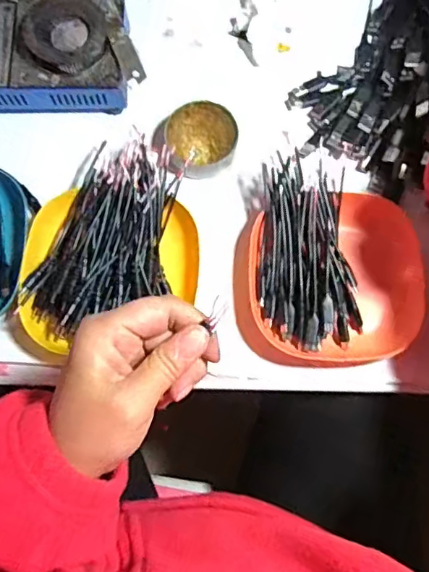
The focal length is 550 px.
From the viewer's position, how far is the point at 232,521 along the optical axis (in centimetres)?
35.3

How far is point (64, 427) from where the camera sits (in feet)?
0.95

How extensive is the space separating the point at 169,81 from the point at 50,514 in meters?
0.38

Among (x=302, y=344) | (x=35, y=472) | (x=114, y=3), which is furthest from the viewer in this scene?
(x=114, y=3)

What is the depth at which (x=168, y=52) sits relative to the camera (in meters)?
0.52

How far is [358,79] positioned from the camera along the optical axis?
498 millimetres

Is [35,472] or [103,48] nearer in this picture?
[35,472]

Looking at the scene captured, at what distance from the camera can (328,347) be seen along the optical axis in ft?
1.45

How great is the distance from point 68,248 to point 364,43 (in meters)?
0.34

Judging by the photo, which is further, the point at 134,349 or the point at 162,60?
the point at 162,60

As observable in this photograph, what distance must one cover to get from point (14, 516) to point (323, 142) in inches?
14.98

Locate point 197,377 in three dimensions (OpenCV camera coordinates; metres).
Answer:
(-0.009, 0.051, 0.313)

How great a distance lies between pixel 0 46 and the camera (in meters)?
0.48

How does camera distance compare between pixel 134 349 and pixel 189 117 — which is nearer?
pixel 134 349

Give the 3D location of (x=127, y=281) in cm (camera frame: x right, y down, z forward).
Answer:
(-6.8, -0.5, 43.6)

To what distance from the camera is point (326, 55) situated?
51.7 centimetres

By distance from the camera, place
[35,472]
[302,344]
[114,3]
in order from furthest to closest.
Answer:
[114,3]
[302,344]
[35,472]

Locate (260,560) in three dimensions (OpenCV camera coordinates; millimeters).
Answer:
(27, 155, 314)

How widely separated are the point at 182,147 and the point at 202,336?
0.801 ft

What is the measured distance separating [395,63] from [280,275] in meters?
0.23

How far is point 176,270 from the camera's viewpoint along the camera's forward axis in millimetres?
460

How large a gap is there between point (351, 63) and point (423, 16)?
7.5 cm

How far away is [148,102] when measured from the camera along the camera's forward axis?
505mm
